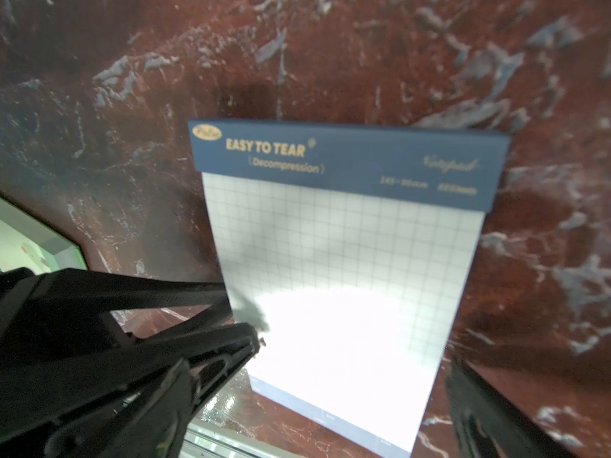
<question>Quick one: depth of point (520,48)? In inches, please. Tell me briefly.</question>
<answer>Measured from the camera, point (520,48) is 2.2 inches away.</answer>
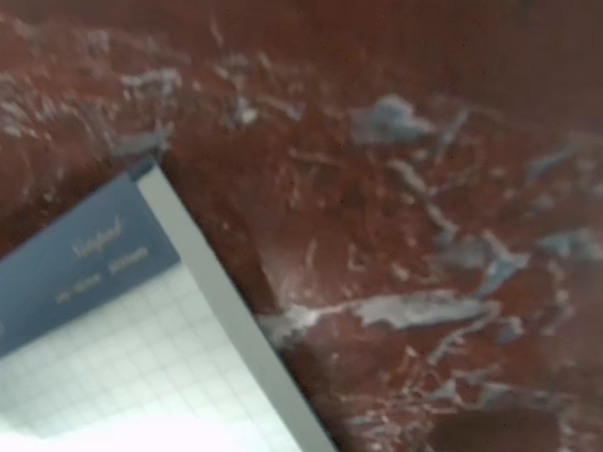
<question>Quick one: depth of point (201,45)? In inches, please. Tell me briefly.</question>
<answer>Measured from the camera, point (201,45) is 2.9 inches away.</answer>
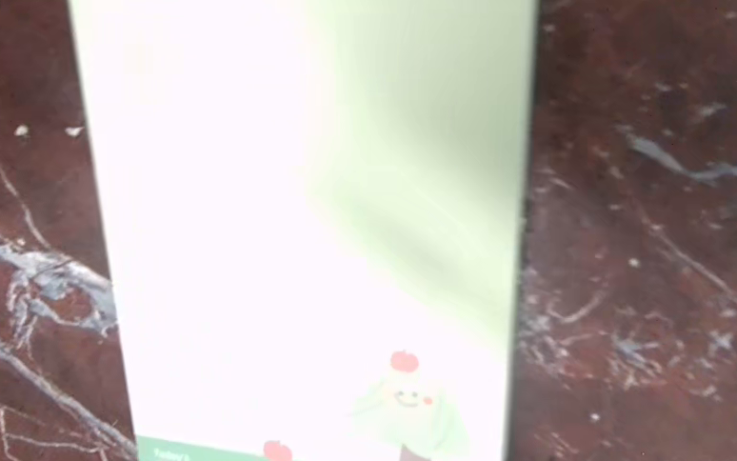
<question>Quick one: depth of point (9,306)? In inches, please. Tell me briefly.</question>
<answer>Measured from the camera, point (9,306) is 7.1 inches away.</answer>
